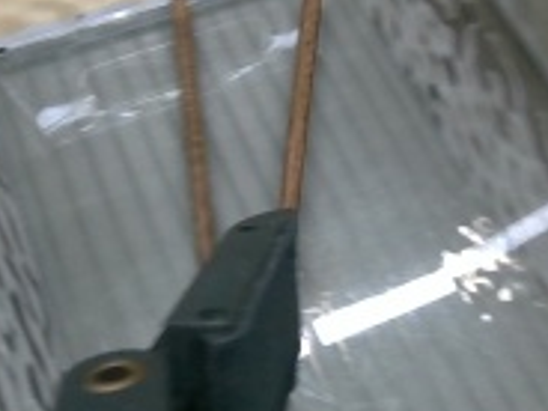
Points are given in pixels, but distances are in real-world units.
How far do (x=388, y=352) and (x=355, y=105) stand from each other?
0.313ft

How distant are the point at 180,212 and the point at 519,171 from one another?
0.378ft

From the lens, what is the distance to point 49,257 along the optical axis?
229 mm

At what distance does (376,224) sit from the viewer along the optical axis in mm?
226

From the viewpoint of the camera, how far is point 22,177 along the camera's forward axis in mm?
242

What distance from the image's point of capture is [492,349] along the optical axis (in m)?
0.204

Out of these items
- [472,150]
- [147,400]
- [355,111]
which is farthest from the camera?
[355,111]

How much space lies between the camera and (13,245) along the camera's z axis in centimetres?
21.9

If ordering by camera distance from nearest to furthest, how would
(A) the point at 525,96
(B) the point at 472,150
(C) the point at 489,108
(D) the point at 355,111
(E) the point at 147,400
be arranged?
(E) the point at 147,400, (A) the point at 525,96, (C) the point at 489,108, (B) the point at 472,150, (D) the point at 355,111

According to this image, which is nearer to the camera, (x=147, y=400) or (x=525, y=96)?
(x=147, y=400)

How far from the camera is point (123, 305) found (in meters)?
0.220

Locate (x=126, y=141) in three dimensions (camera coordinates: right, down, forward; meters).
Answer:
(-0.051, -0.023, 0.246)

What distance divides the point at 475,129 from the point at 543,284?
0.186 feet

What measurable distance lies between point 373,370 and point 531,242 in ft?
0.217

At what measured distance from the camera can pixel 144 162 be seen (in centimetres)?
24.2

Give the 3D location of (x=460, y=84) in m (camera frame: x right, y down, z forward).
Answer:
(0.062, -0.040, 0.208)

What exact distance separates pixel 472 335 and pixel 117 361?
16.0 centimetres

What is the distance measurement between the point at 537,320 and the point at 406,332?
4.5cm

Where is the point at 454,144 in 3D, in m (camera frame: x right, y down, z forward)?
(0.066, -0.022, 0.229)

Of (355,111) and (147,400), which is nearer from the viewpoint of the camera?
(147,400)

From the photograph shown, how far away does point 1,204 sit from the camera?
22.4cm

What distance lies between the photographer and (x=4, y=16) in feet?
0.843

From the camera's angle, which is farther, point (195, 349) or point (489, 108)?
point (489, 108)
